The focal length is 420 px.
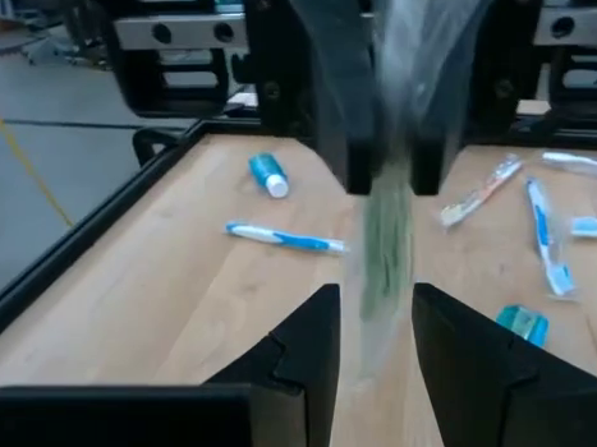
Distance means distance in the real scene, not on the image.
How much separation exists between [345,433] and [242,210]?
0.288m

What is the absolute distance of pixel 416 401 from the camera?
280 mm

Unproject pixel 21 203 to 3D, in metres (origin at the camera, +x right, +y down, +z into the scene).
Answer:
(-1.442, -0.104, 2.287)

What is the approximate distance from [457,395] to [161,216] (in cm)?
46.6

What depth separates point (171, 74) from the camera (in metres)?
0.156

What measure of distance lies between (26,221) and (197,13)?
2.394m

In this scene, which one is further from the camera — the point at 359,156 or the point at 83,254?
the point at 83,254

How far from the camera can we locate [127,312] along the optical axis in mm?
383

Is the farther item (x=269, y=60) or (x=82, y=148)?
(x=82, y=148)

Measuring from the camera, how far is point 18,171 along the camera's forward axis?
2.592 m

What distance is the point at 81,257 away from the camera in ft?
1.490

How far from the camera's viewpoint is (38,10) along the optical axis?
425.0cm

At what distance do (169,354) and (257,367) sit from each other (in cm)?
30.3

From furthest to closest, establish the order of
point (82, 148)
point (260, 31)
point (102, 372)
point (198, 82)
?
point (82, 148)
point (102, 372)
point (198, 82)
point (260, 31)

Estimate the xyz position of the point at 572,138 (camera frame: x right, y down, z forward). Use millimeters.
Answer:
(366, -114, 520)

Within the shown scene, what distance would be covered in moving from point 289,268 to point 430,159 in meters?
0.347

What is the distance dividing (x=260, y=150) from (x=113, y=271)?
272 millimetres

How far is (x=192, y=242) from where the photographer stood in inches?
17.87

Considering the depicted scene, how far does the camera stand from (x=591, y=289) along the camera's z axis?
33.6 cm

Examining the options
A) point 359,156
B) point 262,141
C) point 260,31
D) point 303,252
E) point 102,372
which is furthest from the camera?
point 262,141

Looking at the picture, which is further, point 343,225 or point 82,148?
point 82,148

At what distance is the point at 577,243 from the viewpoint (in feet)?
1.253

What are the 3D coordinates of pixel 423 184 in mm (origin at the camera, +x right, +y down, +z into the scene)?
(20, -6, 63)
